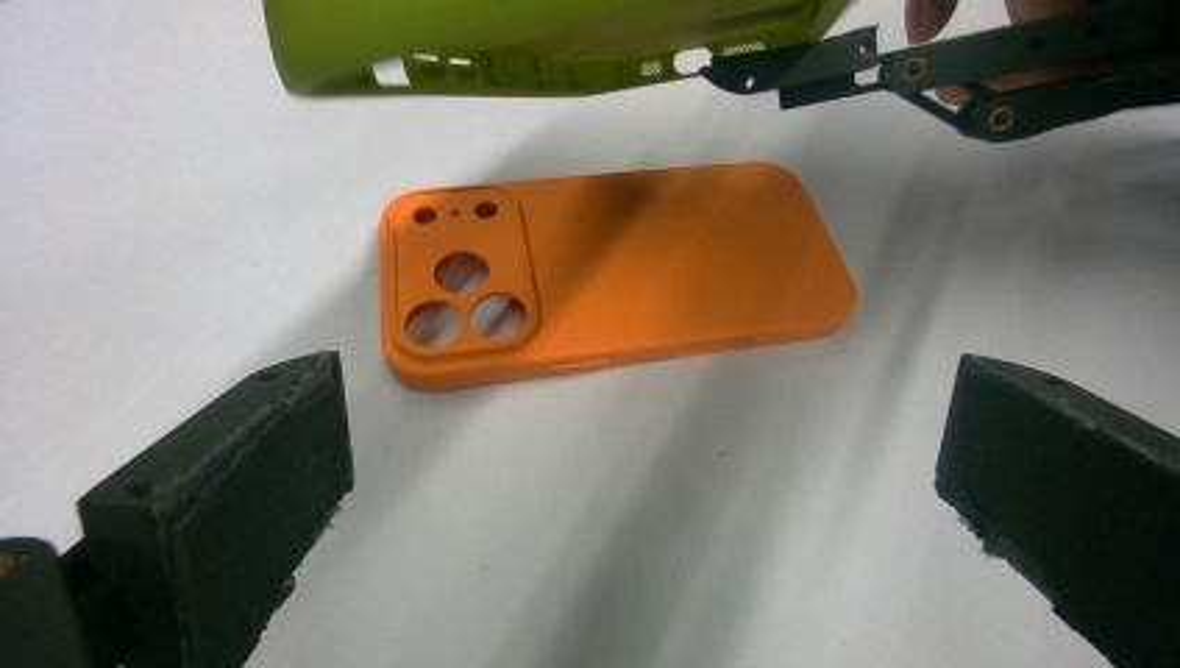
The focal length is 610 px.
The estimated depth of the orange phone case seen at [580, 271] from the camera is 194 millimetres.
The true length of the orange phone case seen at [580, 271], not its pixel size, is 150 millimetres.
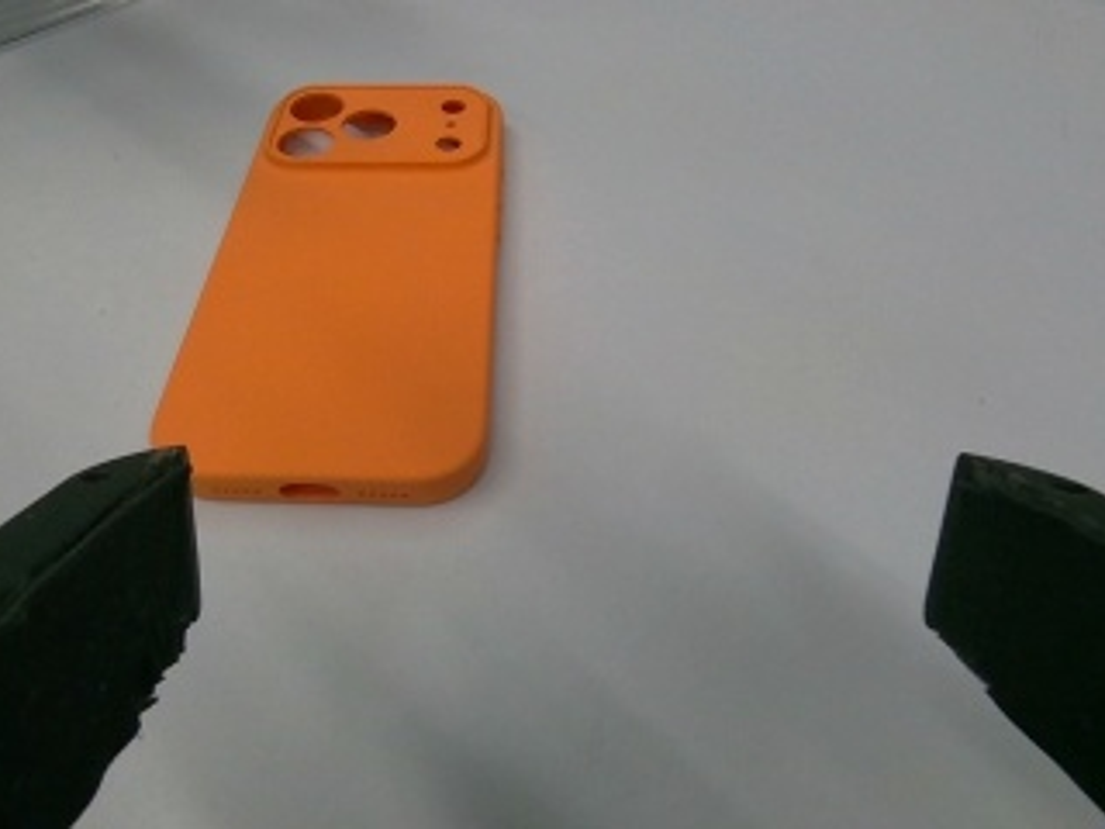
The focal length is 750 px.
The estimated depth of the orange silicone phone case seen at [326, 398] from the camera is 168 millimetres.
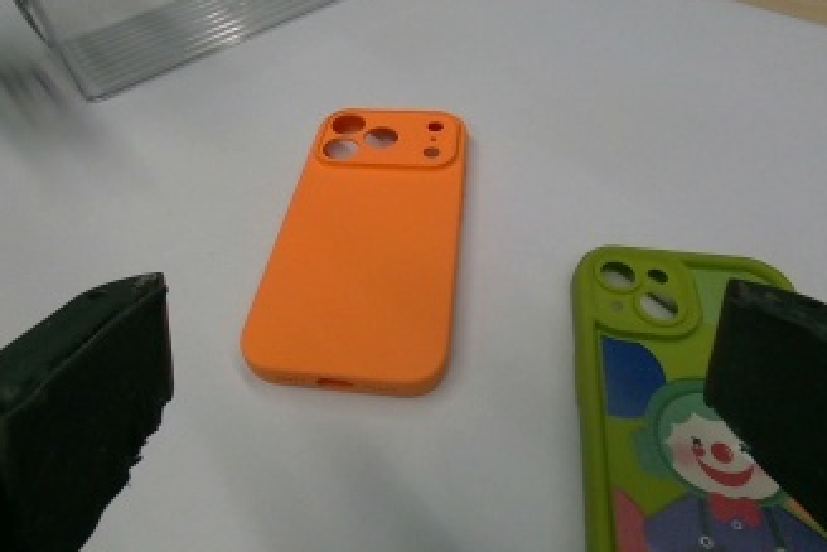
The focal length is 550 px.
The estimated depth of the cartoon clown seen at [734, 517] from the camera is 145 millimetres.
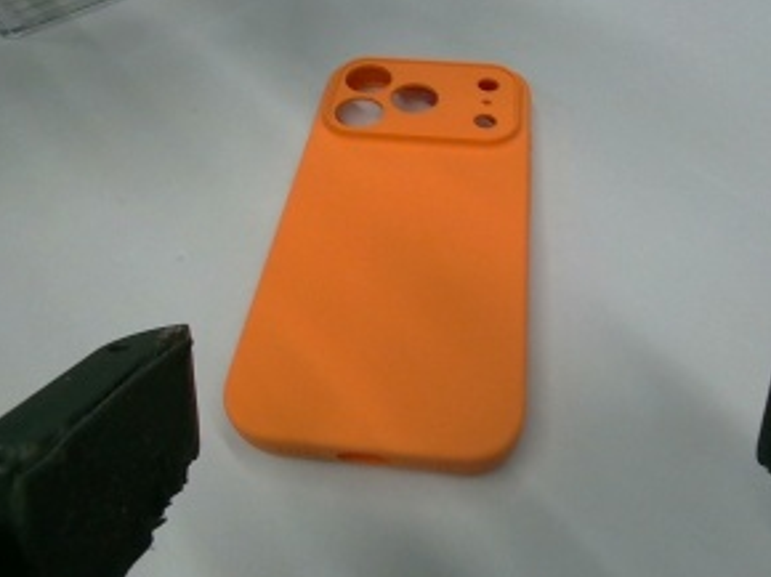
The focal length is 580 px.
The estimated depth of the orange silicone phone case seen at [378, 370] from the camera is 144 millimetres.
